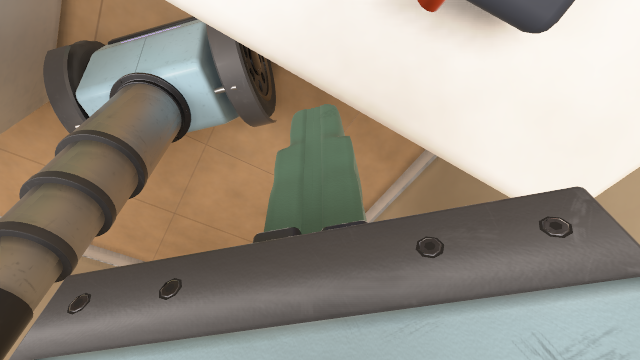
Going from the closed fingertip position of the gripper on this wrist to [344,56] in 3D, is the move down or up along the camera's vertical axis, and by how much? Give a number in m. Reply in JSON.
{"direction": "up", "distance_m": 0.085}

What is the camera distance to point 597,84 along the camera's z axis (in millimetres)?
313

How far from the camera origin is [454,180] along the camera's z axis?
1.174m

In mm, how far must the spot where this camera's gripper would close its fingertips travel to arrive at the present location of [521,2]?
161

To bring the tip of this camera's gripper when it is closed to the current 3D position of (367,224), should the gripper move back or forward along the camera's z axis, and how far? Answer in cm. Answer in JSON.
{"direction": "back", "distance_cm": 8.4}

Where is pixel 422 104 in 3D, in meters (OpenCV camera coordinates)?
(0.099, -0.073, 0.324)

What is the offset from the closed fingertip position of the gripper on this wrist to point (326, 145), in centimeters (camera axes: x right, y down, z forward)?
(0.3, 1.2, -3.5)

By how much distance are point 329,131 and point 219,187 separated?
144.6cm

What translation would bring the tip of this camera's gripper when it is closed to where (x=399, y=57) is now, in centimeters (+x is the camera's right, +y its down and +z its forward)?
(7.1, -8.4, 14.5)

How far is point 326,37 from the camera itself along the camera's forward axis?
285mm

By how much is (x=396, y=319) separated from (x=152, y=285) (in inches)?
1.93

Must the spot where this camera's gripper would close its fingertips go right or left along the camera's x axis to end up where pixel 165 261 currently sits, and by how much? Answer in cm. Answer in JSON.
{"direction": "left", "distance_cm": 3.3}

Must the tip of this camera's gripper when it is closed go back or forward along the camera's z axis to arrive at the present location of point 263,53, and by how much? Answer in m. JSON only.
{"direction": "forward", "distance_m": 0.150}

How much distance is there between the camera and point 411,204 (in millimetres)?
1337

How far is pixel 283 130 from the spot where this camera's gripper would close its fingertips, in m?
1.190

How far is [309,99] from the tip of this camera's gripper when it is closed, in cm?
112.4

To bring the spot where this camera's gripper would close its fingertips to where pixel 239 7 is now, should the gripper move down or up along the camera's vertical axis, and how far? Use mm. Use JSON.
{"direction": "up", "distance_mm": 115}

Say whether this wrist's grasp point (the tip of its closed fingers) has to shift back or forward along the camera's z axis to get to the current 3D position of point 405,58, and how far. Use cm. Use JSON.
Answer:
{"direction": "forward", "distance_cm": 14.5}

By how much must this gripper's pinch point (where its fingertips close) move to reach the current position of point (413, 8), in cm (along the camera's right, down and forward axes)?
(7.6, -11.5, 12.0)
